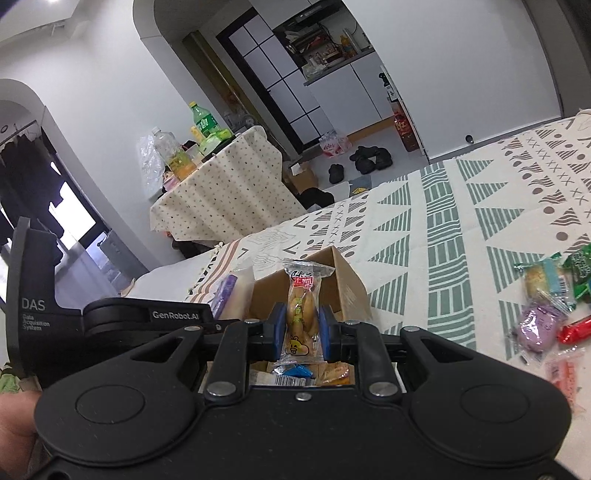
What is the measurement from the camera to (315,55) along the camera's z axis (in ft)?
8.095

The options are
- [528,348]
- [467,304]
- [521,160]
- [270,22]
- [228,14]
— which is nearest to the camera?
[528,348]

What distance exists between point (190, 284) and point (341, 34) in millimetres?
2928

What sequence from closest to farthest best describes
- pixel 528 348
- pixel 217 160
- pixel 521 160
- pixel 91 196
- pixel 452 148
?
pixel 528 348 < pixel 521 160 < pixel 217 160 < pixel 452 148 < pixel 91 196

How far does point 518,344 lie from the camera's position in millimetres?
182

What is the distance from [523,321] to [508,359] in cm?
3.9

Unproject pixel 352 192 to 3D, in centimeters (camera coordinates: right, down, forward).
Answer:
(32.3, -32.9, 174.5)

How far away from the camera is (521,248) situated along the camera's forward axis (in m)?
0.254

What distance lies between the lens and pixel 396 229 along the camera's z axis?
0.450m

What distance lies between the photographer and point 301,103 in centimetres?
300.2

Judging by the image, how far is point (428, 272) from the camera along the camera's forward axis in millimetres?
331

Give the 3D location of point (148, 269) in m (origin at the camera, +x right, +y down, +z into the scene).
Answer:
(-1.103, 0.190, 1.747)

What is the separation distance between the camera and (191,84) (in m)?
1.604

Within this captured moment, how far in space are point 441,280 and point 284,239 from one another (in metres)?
0.424

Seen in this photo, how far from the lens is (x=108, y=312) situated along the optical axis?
0.114 m

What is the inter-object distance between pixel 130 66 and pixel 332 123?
6.425 feet

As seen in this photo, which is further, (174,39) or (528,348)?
(174,39)

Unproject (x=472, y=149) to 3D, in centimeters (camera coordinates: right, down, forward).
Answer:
(90.4, -50.0, 120.6)

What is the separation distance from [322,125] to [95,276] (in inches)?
120.04

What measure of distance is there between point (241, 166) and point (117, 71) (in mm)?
1472

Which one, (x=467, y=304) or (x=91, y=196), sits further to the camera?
(x=91, y=196)

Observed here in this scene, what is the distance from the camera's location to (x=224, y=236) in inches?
36.76

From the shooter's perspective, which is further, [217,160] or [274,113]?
[274,113]
